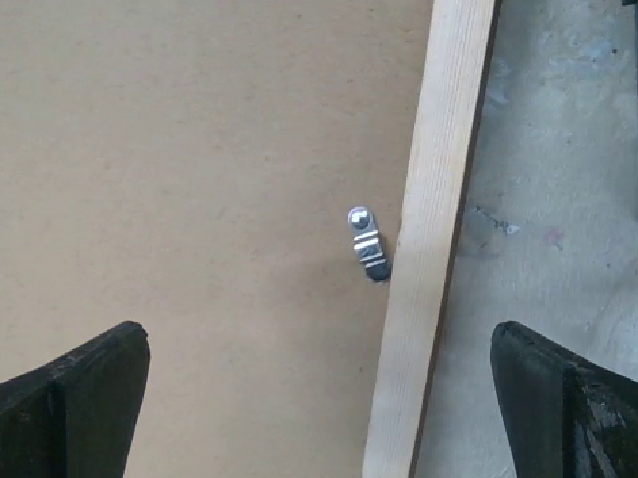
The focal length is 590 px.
estimated depth of the point at <206, 428> - 8 in.
the point at <507, 111> camera range - 6 in.
the point at <466, 38> distance from viewpoint - 6 in.
the point at <346, 278> behind the point at <600, 393> (depth) - 3 in.
measured depth of the point at <49, 209> - 9 in.
viewer distance to the point at <416, 0> - 6 in.
true distance the point at <206, 428> to the point at <466, 38> - 6 in.
